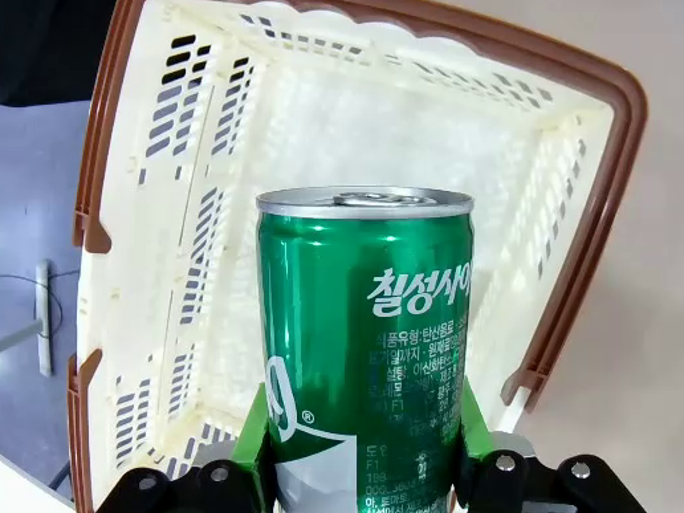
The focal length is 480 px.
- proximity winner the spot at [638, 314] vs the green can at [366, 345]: the green can at [366, 345]
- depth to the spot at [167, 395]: 0.399 metres
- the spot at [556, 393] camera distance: 0.397 metres
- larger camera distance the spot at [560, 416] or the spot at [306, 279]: the spot at [560, 416]
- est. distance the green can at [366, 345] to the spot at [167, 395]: 0.358 metres
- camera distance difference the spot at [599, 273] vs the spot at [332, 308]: 0.271 metres
